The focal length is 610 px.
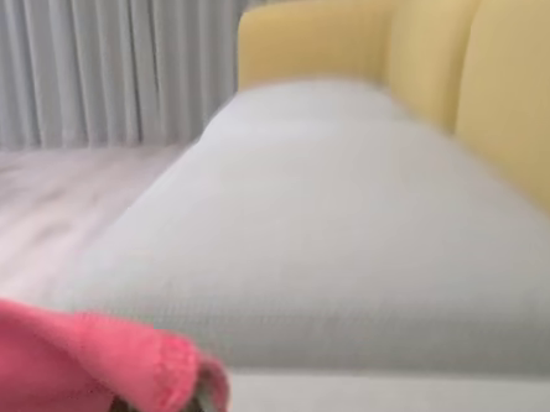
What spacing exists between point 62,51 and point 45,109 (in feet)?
1.109

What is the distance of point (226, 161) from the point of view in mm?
1062

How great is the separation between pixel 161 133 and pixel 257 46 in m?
0.998

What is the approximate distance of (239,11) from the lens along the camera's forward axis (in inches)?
138.67

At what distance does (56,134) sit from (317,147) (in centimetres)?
290.4

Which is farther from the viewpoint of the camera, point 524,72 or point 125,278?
point 524,72

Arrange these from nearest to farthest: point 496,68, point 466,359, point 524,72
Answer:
point 466,359
point 524,72
point 496,68

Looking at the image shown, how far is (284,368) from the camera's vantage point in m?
0.514

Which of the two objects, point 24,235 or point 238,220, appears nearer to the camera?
point 238,220

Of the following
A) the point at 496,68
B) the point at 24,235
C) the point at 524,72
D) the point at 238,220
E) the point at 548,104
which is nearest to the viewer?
the point at 238,220

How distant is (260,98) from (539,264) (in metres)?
1.583

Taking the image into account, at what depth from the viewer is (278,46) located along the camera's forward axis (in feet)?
9.297

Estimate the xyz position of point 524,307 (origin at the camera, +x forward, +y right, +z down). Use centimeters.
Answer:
(54.1, 20.3, 8.6)

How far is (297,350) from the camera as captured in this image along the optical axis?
0.519 meters

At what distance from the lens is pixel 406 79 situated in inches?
81.13

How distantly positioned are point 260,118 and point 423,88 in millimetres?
435

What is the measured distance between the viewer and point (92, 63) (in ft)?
11.772

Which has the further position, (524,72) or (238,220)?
(524,72)

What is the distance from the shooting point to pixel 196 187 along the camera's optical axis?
35.03 inches

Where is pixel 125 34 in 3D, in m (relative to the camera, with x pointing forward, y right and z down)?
(3.555, -0.829, -0.937)

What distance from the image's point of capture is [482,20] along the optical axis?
1414 mm

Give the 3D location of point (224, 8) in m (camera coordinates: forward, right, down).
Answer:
(3.518, -0.283, -1.018)

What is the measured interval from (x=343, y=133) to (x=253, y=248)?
2.362ft
